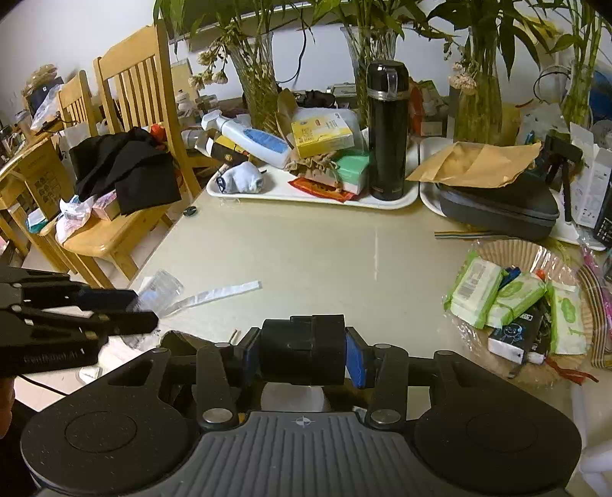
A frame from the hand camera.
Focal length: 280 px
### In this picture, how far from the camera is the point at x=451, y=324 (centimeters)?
Approximately 32.2 cm

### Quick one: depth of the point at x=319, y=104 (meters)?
Approximately 0.769 m

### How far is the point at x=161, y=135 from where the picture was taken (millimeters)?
Approximately 732 mm

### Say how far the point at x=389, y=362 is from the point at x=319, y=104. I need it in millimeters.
Approximately 859 mm

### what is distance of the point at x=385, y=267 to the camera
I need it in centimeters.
Approximately 39.7 cm

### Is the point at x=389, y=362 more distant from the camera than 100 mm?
Nope

